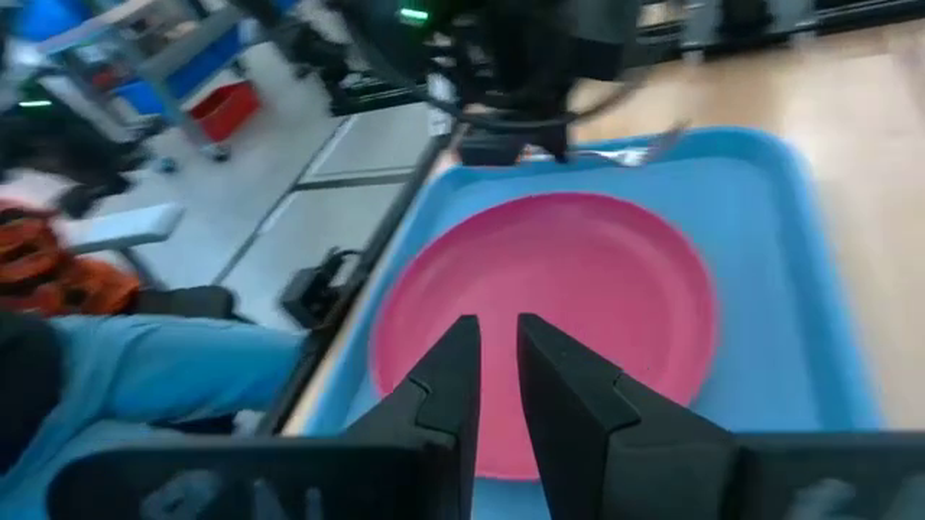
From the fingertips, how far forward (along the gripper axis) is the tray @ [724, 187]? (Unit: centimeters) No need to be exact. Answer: Approx. 30 centimeters.
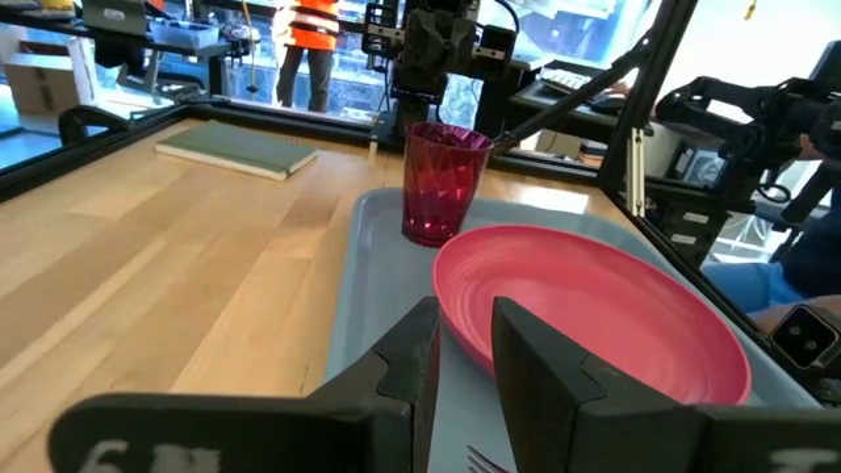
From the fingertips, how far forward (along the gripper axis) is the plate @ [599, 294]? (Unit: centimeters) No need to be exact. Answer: Approx. 30 centimeters.
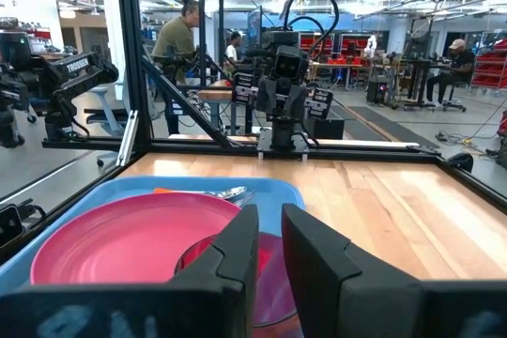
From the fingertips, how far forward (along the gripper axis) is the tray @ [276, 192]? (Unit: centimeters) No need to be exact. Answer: Approx. 41 centimeters.
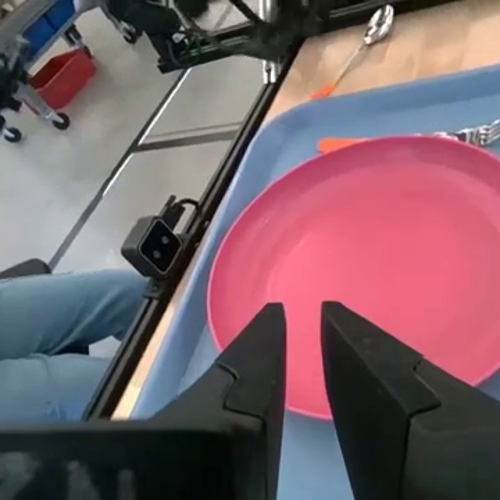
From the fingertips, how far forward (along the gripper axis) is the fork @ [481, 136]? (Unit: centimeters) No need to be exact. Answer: Approx. 30 centimeters.
